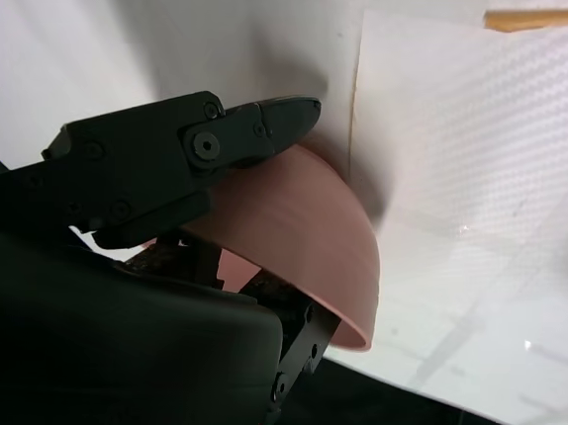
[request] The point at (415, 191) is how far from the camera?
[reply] approx. 6.1in
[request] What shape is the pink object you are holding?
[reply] It is rounded and hollow, like half of a sphere.
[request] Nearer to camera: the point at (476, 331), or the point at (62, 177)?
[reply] the point at (62, 177)
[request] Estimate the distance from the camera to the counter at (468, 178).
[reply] approx. 5.4in
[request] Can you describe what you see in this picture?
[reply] My black gripper is holding a pink bowl tilted on its side above a white surface, with part of a tan, stick-like object at the top right.
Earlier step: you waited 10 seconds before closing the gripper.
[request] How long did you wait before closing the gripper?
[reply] 10 seconds
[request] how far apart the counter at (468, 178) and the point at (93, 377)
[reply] approx. 5.1in
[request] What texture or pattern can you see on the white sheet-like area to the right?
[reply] A fine, grid-like texture
